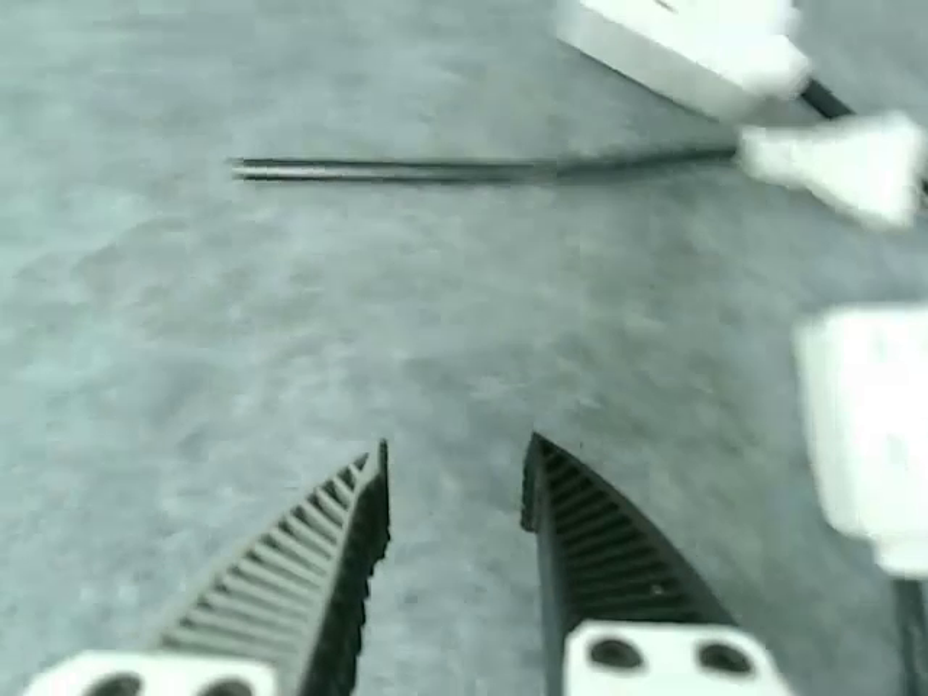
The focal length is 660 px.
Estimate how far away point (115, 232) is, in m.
0.137
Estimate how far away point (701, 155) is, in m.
0.133
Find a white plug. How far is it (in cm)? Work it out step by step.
Position in the image: (719, 57)
Endpoints: (598, 60), (805, 60)
Span in the image = 805 − 598 = 207 px
Actual span ≈ 3.8 cm
Distance from the camera = focal length × actual span ÷ span in the image = 660 × 3.8 ÷ 207 = 12.1 cm
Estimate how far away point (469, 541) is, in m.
0.133
